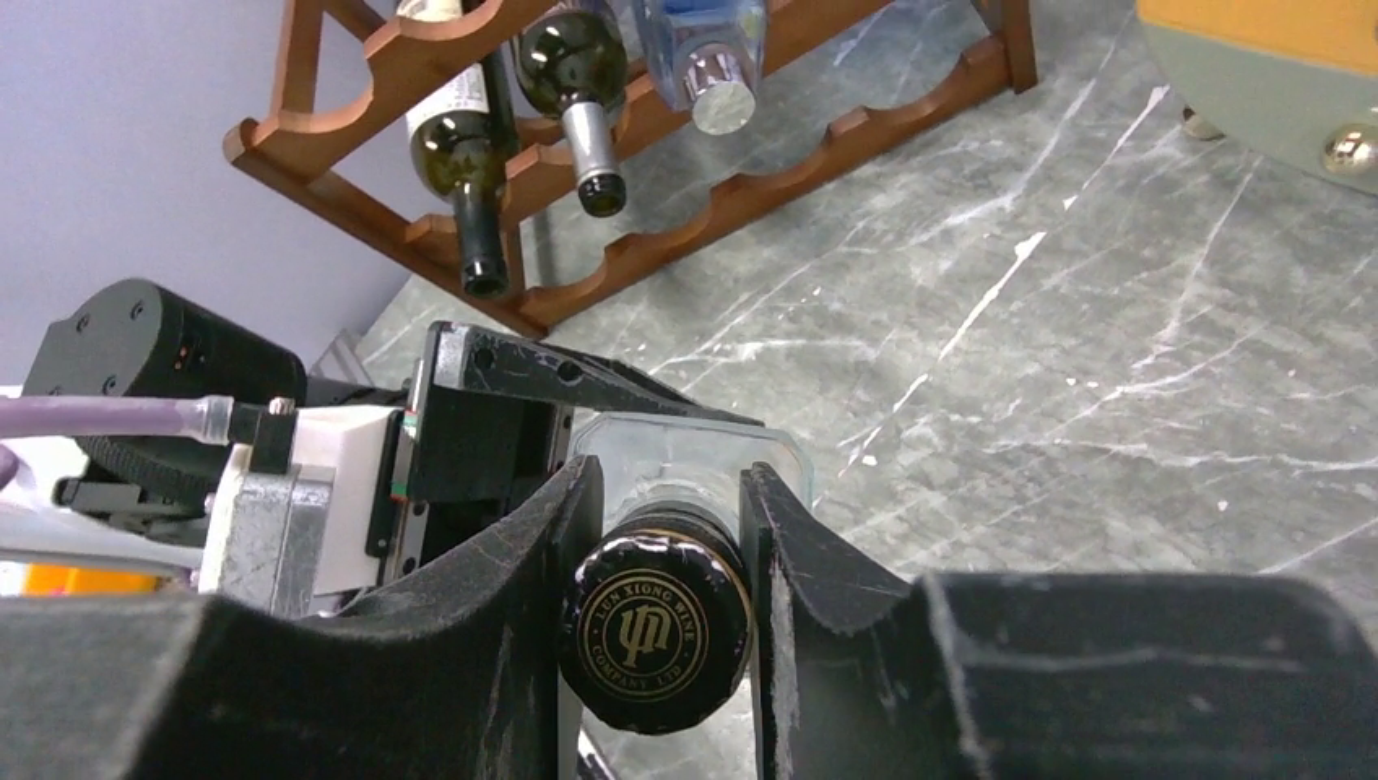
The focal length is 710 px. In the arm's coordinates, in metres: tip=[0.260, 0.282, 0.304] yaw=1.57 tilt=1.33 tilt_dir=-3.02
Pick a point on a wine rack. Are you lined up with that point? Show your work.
Wine rack: pixel (290, 147)
Where the gripper would land, going straight down: (943, 620)
Error right in the picture ≈ -0.279 m
Error up in the picture ≈ 0.248 m
Picture right, in the arm's axes = (cos(yaw), sin(yaw)) = (cos(1.57), sin(1.57)) = (0.001, 1.000)
Picture up, in the arm's axes = (-sin(yaw), cos(yaw)) = (-1.000, 0.001)
Move = error right × picture right + error up × picture up = -0.279 × (0.001, 1.000) + 0.248 × (-1.000, 0.001) = (-0.248, -0.279) m
New position = tip + move = (0.260, 0.282) + (-0.248, -0.279) = (0.012, 0.003) m
Distance to move = √((-0.248)² + (-0.279)²) = 0.373 m
Lined up (within 0.02 m)? 0.373 ≥ 0.02, so no
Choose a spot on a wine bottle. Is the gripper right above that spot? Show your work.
Wine bottle: pixel (462, 125)
Where the gripper would land, going straight down: (943, 620)
Error right in the picture ≈ -0.234 m
Error up in the picture ≈ 0.310 m
Picture right, in the arm's axes = (cos(yaw), sin(yaw)) = (cos(1.57), sin(1.57)) = (0.001, 1.000)
Picture up, in the arm's axes = (-sin(yaw), cos(yaw)) = (-1.000, 0.001)
Move = error right × picture right + error up × picture up = -0.234 × (0.001, 1.000) + 0.310 × (-1.000, 0.001) = (-0.310, -0.234) m
New position = tip + move = (0.260, 0.282) + (-0.310, -0.234) = (-0.050, 0.048) m
Distance to move = √((-0.310)² + (-0.234)²) = 0.388 m
Lined up (within 0.02 m)? 0.388 ≥ 0.02, so no
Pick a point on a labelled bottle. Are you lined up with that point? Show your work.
Labelled bottle: pixel (701, 33)
Where the gripper would land, going straight down: (943, 620)
Error right in the picture ≈ -0.044 m
Error up in the picture ≈ 0.267 m
Picture right, in the arm's axes = (cos(yaw), sin(yaw)) = (cos(1.57), sin(1.57)) = (0.001, 1.000)
Picture up, in the arm's axes = (-sin(yaw), cos(yaw)) = (-1.000, 0.001)
Move = error right × picture right + error up × picture up = -0.044 × (0.001, 1.000) + 0.267 × (-1.000, 0.001) = (-0.267, -0.044) m
New position = tip + move = (0.260, 0.282) + (-0.267, -0.044) = (-0.007, 0.238) m
Distance to move = √((-0.267)² + (-0.044)²) = 0.271 m
Lined up (within 0.02 m)? 0.271 ≥ 0.02, so no
